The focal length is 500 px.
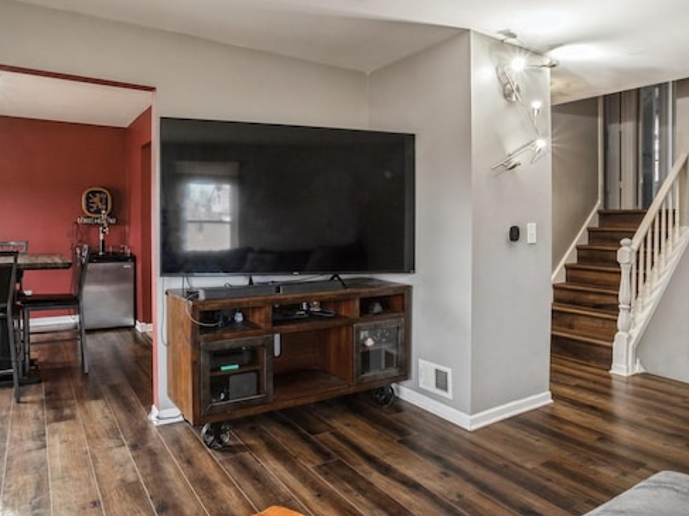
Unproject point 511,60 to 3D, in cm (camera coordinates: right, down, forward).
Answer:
(105, -125, 324)

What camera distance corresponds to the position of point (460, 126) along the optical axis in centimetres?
311

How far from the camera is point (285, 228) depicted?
121 inches

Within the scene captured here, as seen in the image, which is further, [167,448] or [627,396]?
[627,396]

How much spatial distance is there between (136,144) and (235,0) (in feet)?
12.0

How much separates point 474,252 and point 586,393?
64.1 inches

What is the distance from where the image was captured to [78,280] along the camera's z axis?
4.03 m

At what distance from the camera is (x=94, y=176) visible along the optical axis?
6.03 m

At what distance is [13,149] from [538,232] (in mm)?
5638

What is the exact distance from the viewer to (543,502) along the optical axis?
2.30 metres

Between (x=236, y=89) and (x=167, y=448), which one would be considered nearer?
(x=167, y=448)

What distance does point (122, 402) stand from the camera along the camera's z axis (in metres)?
3.38

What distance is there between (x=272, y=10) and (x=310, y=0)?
24 centimetres

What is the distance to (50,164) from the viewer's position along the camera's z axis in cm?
576

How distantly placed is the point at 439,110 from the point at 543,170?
33.5 inches

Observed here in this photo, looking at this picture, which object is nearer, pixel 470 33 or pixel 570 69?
pixel 470 33

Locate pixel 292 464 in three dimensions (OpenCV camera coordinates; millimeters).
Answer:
(-274, 1070, 2579)

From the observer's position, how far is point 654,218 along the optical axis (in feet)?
15.7

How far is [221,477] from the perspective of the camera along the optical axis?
2425 mm

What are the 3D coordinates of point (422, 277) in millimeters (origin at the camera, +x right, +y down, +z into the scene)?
(524, 135, 3454)

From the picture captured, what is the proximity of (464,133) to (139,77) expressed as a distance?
6.49ft
